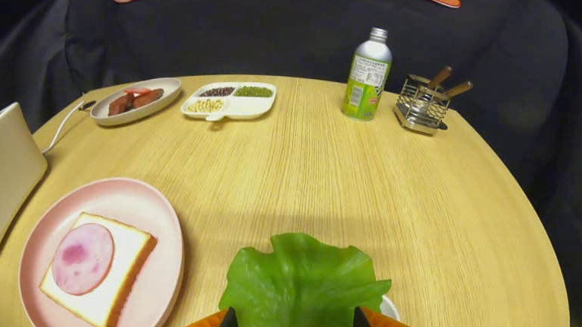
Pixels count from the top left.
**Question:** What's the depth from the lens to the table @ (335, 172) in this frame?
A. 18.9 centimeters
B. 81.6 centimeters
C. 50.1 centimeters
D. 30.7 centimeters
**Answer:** D.

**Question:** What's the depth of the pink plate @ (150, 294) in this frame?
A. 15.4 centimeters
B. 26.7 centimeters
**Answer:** A.

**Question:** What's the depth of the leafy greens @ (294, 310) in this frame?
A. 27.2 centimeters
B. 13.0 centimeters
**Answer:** B.

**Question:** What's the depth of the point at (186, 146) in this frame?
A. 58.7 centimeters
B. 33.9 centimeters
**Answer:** B.

